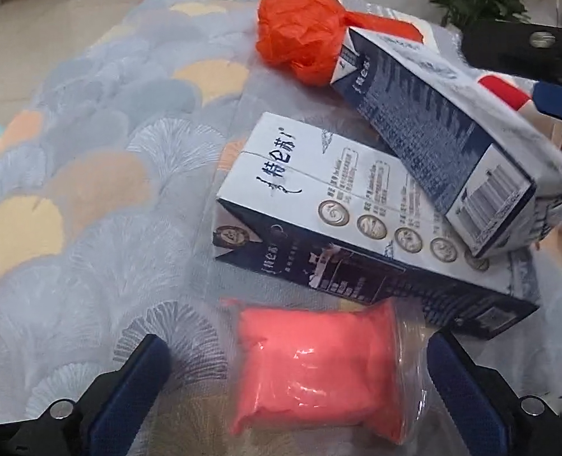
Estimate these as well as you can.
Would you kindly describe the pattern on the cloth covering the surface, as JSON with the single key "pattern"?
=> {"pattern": "overlapping fan or scallop shapes"}
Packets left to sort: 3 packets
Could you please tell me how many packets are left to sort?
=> There are 3 packets left to sort.
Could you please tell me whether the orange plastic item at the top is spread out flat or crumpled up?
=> Crumpled up
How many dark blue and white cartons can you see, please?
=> Two cartons
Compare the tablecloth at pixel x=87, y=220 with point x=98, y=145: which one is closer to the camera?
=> The tablecloth at pixel x=87, y=220.
